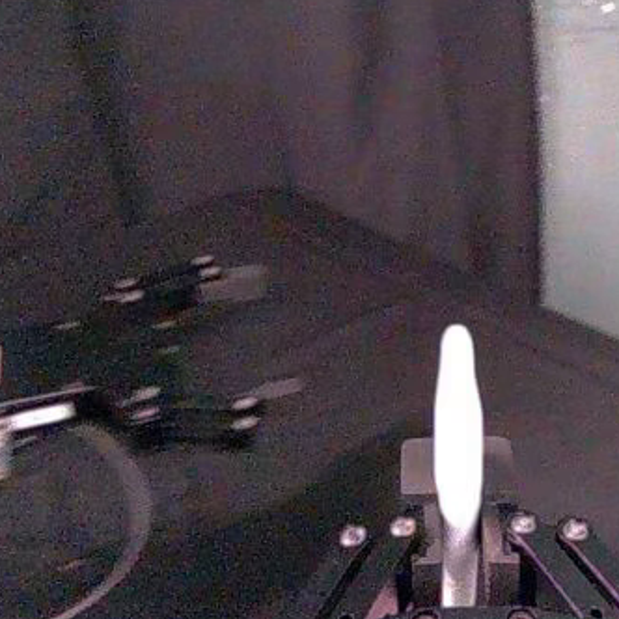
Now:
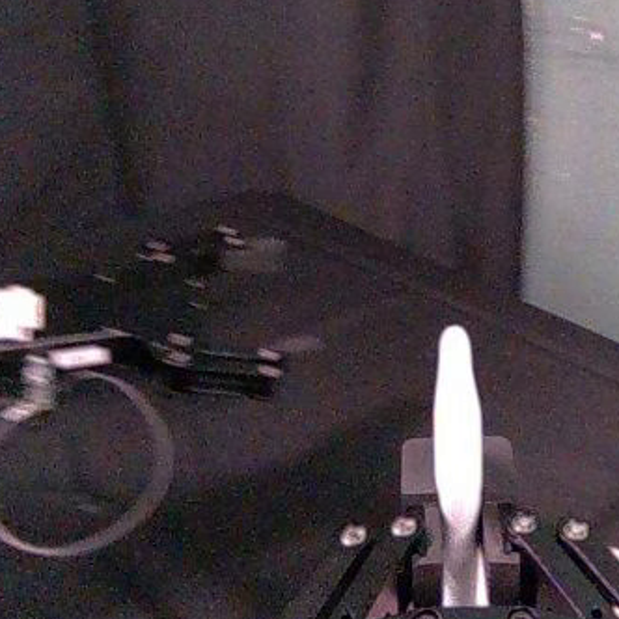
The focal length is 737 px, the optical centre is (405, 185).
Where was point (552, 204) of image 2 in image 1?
[567, 187]
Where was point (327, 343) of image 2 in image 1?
[325, 360]
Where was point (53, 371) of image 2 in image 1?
[8, 435]
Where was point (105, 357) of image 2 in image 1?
[68, 413]
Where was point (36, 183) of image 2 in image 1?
[26, 194]
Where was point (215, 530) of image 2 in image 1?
[200, 581]
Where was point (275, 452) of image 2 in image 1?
[267, 486]
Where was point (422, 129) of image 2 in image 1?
[427, 116]
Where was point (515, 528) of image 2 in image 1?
on the gripper
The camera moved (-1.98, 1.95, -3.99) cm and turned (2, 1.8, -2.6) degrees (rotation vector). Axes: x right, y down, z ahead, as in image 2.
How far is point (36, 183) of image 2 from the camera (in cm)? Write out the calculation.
In image 1: (26, 194)
Lens distortion: small
Corrected for the turn = (26, 194) rotated by (-2, -1.8, 2.6) degrees = (-5, 202)
Shift in x = -5 − 36 = -41 px
Pixels from centre = -5 − 405 = -410 px
Depth = (focal length × move right − pixels from centre × move ahead) / shift = (737 × (-1.98) − (-410) × (-3.99)) / (-41) = (-1459.26 − 1635.9) / (-41) = -3095.16 / (-41) = 75.5 cm
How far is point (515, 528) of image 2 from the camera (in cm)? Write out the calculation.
In image 1: it moves with the camera, so can't triangulate
Depth by eye ≈ 13.6 cm
